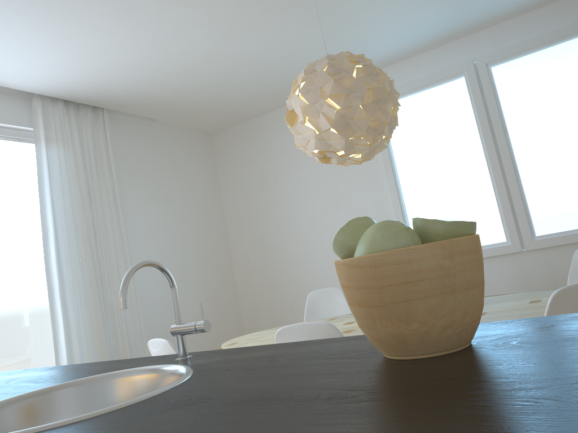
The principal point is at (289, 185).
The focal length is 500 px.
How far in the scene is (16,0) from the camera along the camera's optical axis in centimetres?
259

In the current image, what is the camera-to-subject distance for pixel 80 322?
356 centimetres

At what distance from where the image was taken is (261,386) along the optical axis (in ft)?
2.14

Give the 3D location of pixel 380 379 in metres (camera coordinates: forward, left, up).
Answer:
(0.57, -0.11, -0.22)

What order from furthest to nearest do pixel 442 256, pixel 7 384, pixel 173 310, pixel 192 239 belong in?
1. pixel 192 239
2. pixel 173 310
3. pixel 7 384
4. pixel 442 256

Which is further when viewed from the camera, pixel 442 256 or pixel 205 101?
pixel 205 101

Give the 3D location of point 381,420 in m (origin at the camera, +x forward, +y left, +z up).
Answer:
(0.43, -0.08, -0.20)

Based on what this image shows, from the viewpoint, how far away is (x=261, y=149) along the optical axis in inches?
204

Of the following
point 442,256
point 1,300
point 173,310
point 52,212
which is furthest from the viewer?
point 173,310

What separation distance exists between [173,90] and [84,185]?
1042 mm

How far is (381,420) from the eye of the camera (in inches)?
17.1

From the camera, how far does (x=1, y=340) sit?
3.27 metres

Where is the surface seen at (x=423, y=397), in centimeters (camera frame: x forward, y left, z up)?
(48, -13, -20)

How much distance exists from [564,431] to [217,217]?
5.04 meters

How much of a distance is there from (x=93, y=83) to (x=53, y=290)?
153 centimetres

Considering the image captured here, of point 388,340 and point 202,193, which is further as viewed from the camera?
point 202,193

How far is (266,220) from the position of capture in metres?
5.11

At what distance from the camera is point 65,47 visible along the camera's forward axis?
123 inches

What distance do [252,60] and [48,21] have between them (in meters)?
1.48

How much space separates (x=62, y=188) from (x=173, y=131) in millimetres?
1520

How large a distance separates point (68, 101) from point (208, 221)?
5.92ft

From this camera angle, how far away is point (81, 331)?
3542mm
